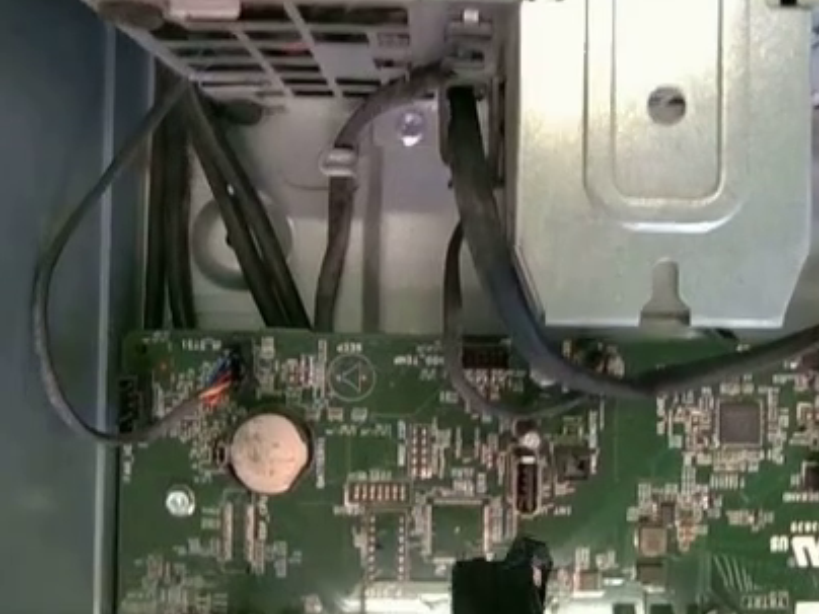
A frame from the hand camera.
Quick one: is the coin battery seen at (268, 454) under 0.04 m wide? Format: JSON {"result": true}
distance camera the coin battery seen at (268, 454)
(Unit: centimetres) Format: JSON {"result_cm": 20.4}
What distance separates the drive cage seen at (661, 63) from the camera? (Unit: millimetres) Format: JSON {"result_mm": 130}
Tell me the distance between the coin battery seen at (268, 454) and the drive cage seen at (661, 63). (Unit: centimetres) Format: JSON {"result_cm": 13.6}
